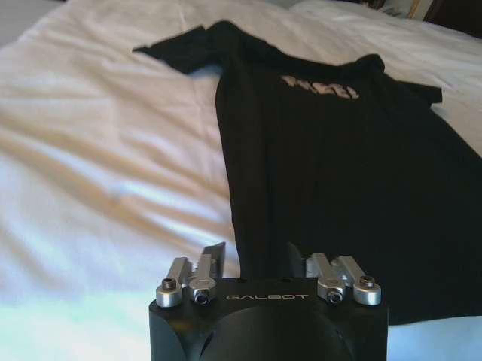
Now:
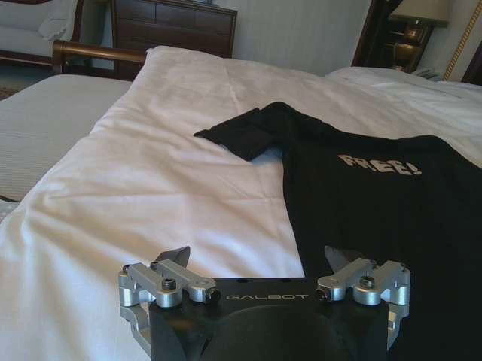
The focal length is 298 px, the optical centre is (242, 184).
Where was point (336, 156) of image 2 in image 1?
[278, 76]
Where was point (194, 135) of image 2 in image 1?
[133, 51]
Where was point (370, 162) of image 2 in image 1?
[313, 84]
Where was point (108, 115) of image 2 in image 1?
[37, 26]
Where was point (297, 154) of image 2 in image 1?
[237, 70]
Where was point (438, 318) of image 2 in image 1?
[339, 201]
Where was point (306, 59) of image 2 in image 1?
out of view
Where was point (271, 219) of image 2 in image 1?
[200, 124]
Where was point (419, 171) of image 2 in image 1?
[357, 95]
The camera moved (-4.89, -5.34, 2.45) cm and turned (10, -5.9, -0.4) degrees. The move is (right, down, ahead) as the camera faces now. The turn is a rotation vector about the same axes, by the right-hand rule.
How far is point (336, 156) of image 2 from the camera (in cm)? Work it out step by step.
Match in image 1: (278, 76)
Lens distortion: small
With the camera's turn undone = (278, 76) rotated by (-10, 5.9, 0.4) degrees = (308, 131)
Shift in x = 308 - 336 = -28 px
Pixels from centre = 308 - 242 = 66 px
Depth = (focal length * move right - pixels from centre * move ahead) / shift = (298 * (-4.89) - 66 * 2.45) / (-28) = (-1457.22 - 161.7) / (-28) = -1618.92 / (-28) = 57.8 cm
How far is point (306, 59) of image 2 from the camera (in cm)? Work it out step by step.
Match in image 1: out of view, so can't triangulate
Estimated depth ≈ 358.3 cm
